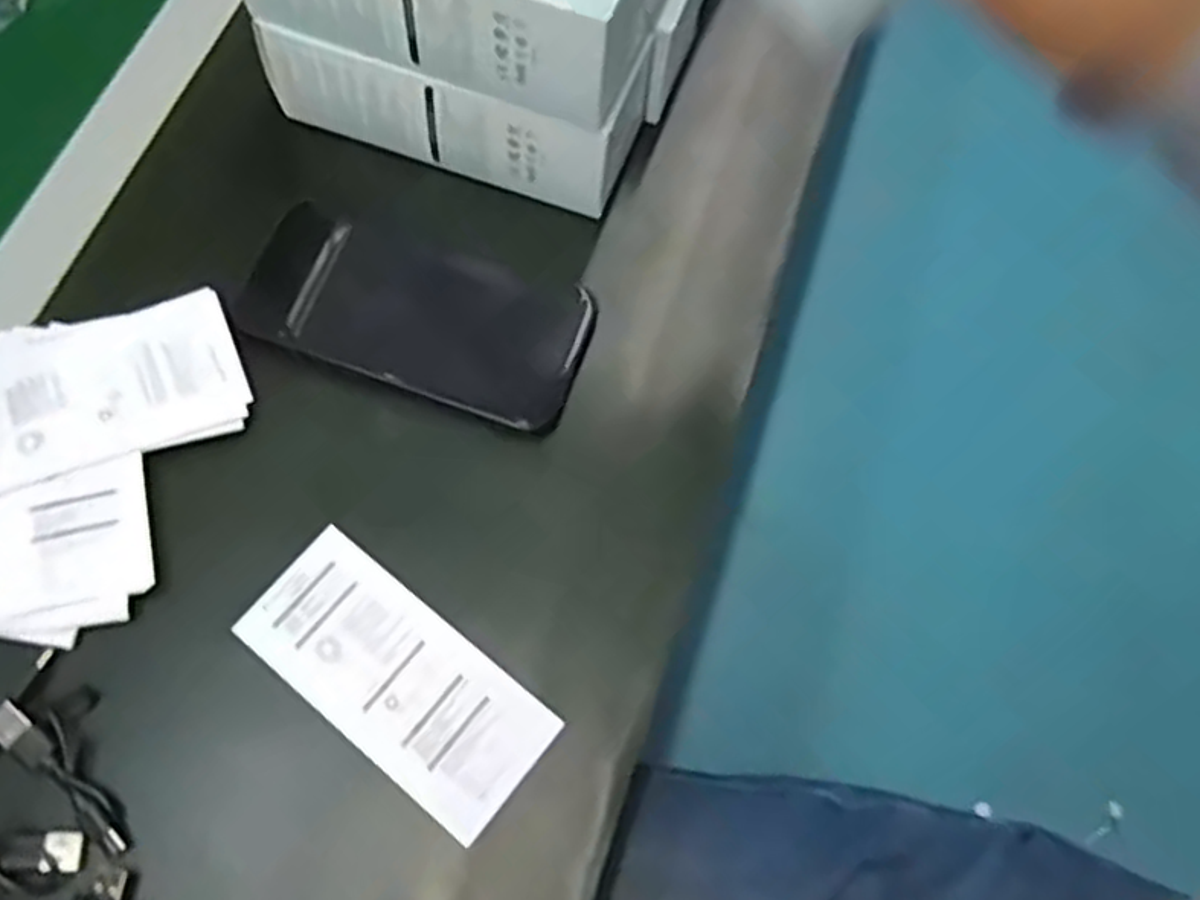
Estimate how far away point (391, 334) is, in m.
0.42
